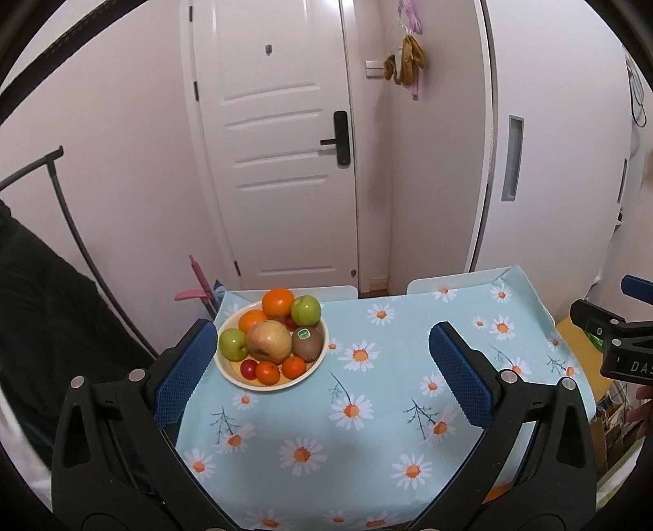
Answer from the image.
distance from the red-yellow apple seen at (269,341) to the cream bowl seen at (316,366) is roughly 79mm
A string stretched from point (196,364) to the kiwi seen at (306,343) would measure 308mm.
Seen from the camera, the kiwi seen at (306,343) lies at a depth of 374mm.
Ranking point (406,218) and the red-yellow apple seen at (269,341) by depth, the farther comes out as point (406,218).
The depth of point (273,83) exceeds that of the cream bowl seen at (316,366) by 641mm.
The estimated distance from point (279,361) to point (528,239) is 676mm.
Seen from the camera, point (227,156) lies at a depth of 1162mm.
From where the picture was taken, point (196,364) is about 84mm away.
